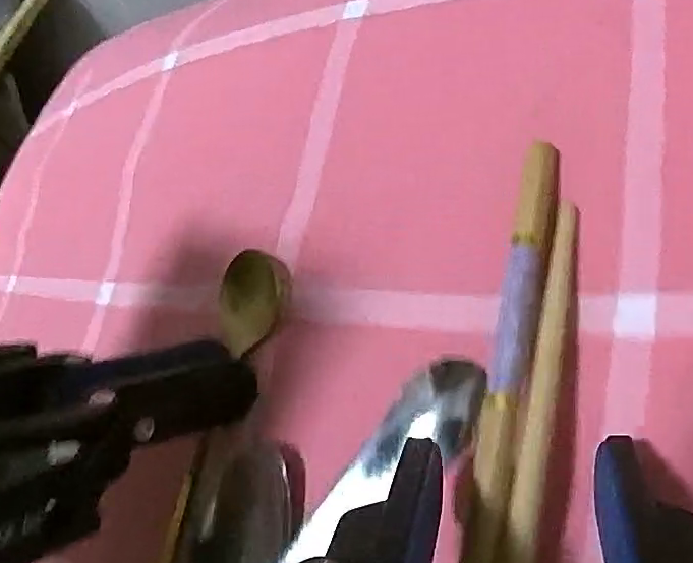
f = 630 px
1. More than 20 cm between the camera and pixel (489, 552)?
No
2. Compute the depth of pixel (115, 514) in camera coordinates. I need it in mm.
About 187 mm from the camera.
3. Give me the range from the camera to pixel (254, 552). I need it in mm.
Roughly 145 mm.
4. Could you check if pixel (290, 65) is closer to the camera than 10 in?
Yes
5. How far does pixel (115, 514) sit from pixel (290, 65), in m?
0.160 m or so.
